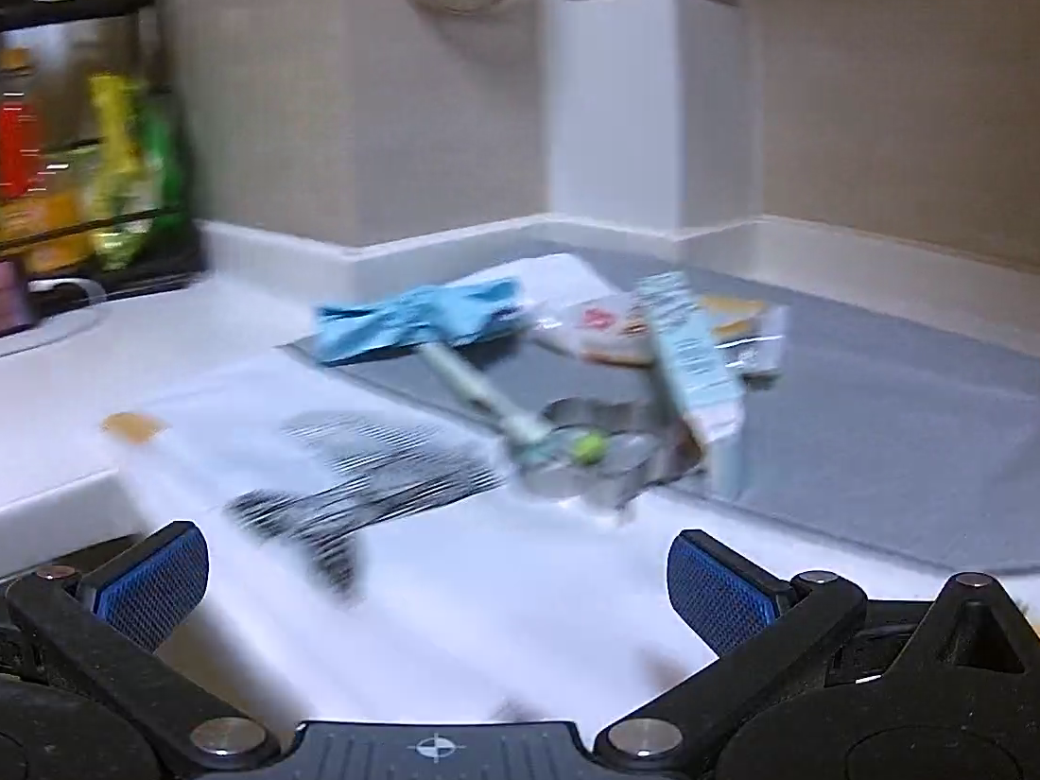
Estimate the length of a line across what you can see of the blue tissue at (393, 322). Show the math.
Physical size ≈ 13.4 cm
Edge pixels: (317, 334), (519, 304)
Size in the image = √((519 - 317)² + (334 - 304)²) = 204 px
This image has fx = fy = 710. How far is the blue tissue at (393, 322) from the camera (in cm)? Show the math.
Distance = focal length × physical size / size in the image = 710 × 13.4 / 204 = 46.6 cm
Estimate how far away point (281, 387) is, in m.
0.423
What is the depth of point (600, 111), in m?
0.613
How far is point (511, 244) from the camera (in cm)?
65.5
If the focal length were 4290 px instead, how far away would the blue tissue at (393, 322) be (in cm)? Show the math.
Distance = focal length × physical size / size in the image = 4290 × 13.4 / 204 = 281.8 cm
